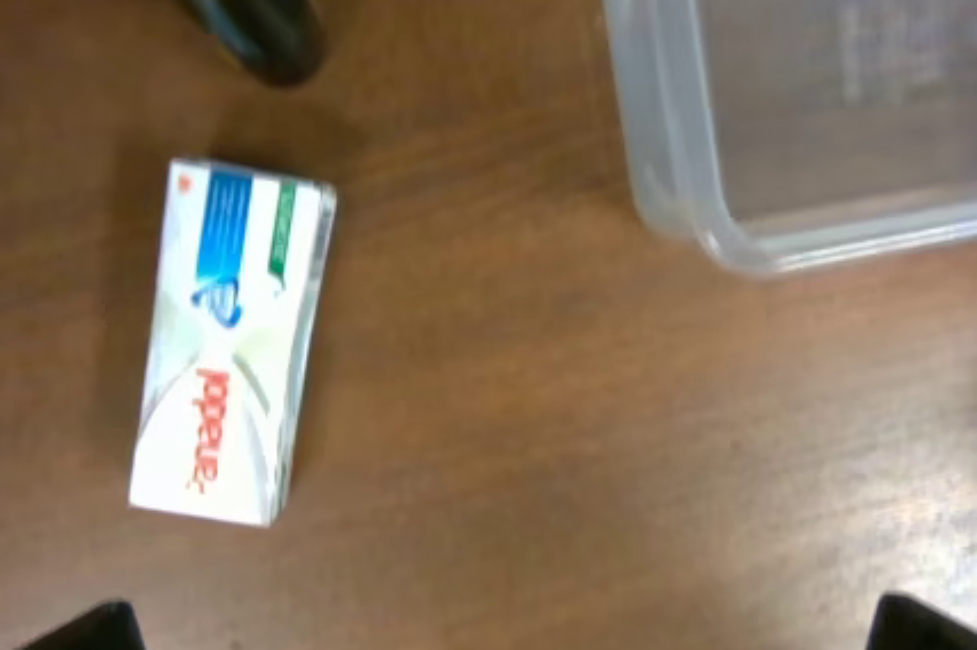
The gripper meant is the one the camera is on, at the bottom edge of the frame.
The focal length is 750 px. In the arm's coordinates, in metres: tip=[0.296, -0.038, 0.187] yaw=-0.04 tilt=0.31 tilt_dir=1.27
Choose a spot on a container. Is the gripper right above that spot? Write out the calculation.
Container: pixel (893, 106)
Spot straight below the gripper: (466, 383)
Error right in the image ≈ 0.166 m
Error up in the image ≈ 0.110 m
Image right, in the arm's axes = (cos(yaw), sin(yaw)) = (cos(-0.04), sin(-0.04)) = (0.999, -0.040)
Image up, in the arm's axes = (-sin(yaw), cos(yaw)) = (0.040, 0.999)
Move = error right × image right + error up × image up = 0.166 × (0.999, -0.040) + 0.110 × (0.040, 0.999) = (0.170, 0.103) m
Target = tip + move = (0.296, -0.038) + (0.170, 0.103) = (0.466, 0.065) m
Length of the move = √(0.170² + 0.103²) = 0.199 m
Lined up (within 0.02 m)? 0.199 ≥ 0.02, so no
